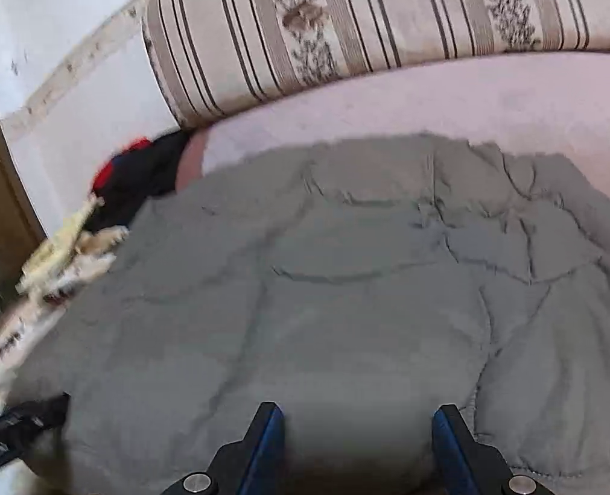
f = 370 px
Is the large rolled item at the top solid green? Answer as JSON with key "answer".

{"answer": "no"}

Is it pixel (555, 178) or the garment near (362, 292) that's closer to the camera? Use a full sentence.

Of pixel (555, 178) and the garment near (362, 292), the shallower in depth is the garment near (362, 292).

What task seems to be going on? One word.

Folding

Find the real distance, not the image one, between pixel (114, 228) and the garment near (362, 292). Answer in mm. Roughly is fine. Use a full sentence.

Measured in 3D, the distance from pixel (114, 228) to the garment near (362, 292) is 682mm.

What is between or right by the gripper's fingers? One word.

Fabric

